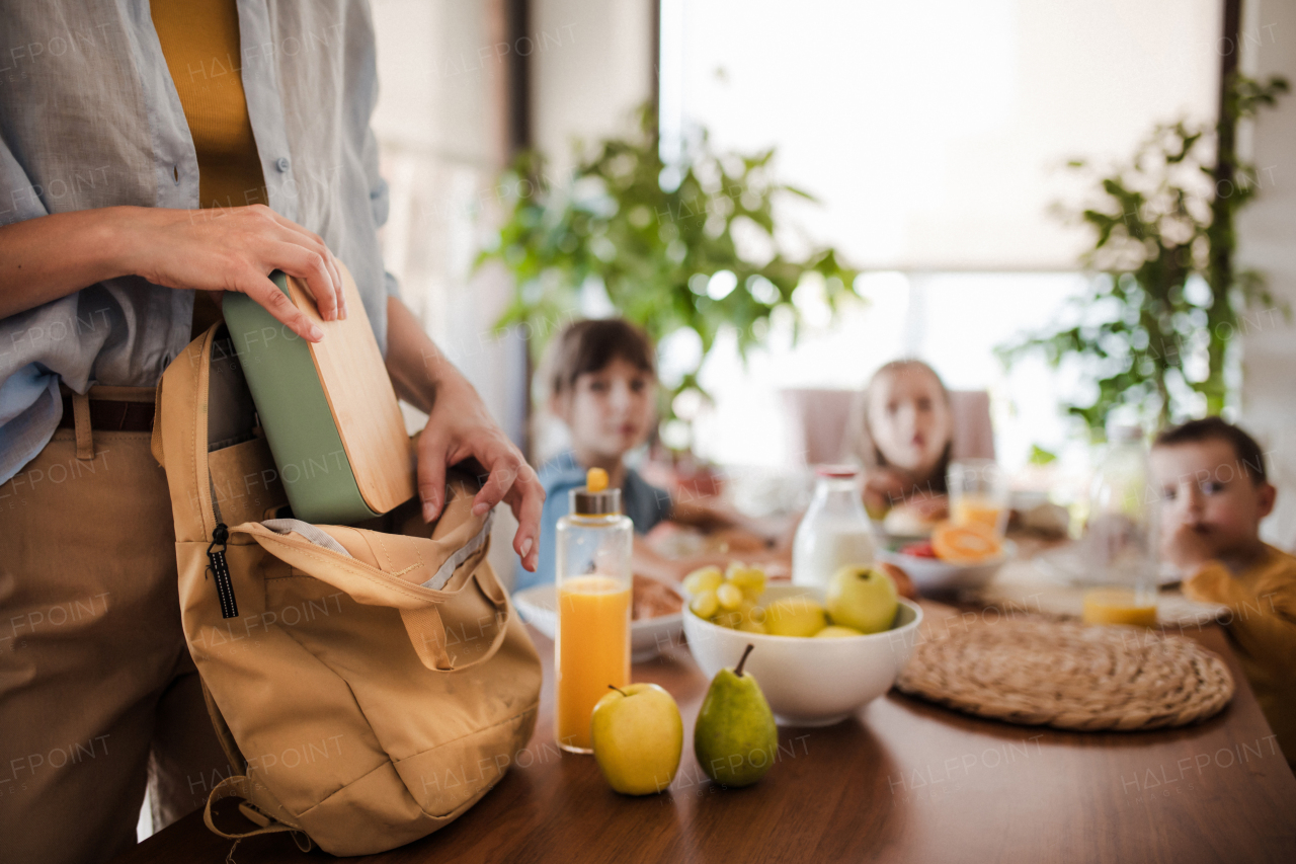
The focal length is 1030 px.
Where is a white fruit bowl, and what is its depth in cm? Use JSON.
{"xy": [810, 663], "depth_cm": 89.9}
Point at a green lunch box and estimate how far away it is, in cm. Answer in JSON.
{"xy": [325, 407], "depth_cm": 73.2}
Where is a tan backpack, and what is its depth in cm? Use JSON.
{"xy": [336, 636], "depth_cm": 75.7}
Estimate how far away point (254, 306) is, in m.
0.740
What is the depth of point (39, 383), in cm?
79.2
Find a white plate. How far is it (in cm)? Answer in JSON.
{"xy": [639, 629], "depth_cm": 105.6}
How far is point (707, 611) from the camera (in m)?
0.970
